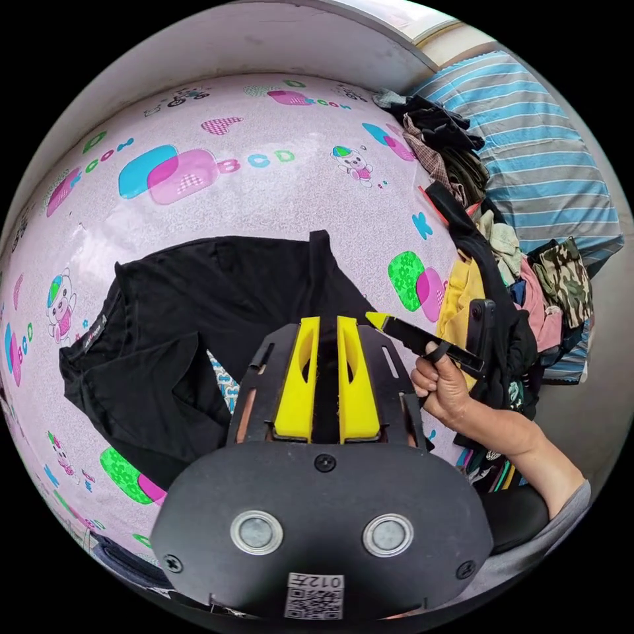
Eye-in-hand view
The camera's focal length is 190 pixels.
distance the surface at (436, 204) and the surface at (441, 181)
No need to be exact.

Around 17 centimeters.

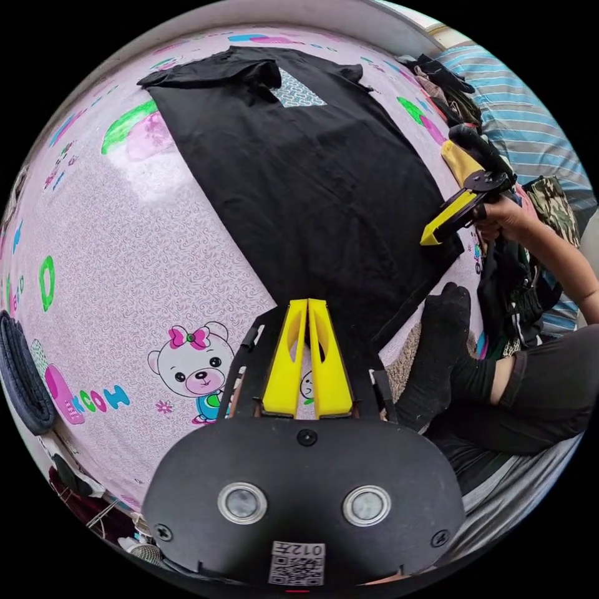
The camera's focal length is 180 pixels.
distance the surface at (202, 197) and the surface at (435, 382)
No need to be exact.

Around 43 centimeters.

